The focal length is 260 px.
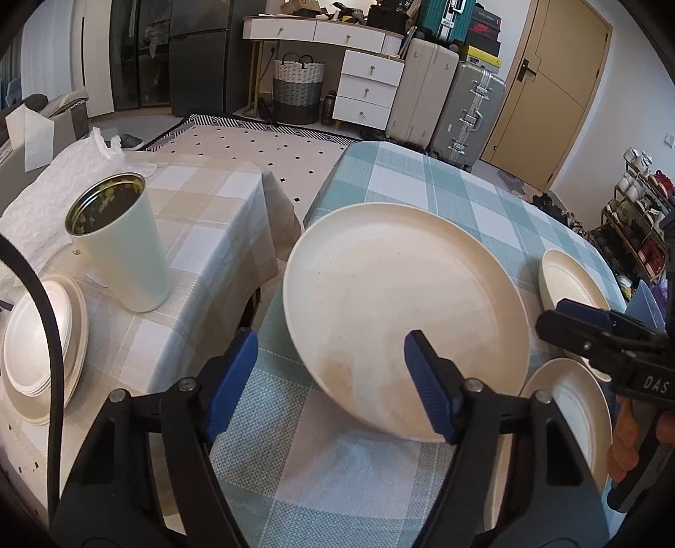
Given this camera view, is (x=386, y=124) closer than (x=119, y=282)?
No

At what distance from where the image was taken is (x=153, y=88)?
1588 millimetres

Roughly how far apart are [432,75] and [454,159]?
2.377ft

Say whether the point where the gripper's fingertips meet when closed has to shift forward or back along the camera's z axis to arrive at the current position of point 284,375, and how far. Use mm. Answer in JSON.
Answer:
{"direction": "forward", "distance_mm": 31}

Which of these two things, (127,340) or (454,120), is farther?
(454,120)

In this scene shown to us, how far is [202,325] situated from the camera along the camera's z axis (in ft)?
1.121

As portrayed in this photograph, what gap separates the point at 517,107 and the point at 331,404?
296.0 cm

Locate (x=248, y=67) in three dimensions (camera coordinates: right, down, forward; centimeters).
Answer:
(-71.7, -174.5, 169.4)

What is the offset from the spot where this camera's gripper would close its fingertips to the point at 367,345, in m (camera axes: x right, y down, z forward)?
(0.028, 0.025, 0.056)

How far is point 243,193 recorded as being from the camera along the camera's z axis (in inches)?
17.53

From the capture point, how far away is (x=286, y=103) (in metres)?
1.728

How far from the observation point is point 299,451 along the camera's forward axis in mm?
129

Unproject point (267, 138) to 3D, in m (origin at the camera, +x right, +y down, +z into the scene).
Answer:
(-0.450, -0.913, 1.664)

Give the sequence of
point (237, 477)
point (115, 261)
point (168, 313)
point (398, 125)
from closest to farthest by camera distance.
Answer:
point (237, 477), point (115, 261), point (168, 313), point (398, 125)

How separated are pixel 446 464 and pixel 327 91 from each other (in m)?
2.331

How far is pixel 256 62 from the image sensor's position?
1673mm

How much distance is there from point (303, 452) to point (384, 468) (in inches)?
2.14

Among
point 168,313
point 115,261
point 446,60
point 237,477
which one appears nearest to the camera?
point 237,477

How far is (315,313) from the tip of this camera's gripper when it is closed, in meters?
0.064

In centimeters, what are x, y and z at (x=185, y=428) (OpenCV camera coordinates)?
(-3.9, 4.4, 5.1)

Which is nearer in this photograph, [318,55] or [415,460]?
[415,460]

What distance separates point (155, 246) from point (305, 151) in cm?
156.0

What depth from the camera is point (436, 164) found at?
1.500 feet

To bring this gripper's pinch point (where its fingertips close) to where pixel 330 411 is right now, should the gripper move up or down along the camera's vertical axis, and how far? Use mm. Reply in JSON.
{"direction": "down", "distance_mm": 61}

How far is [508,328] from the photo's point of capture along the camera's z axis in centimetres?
20.4

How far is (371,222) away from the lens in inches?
10.20

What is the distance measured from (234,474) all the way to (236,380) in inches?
3.56
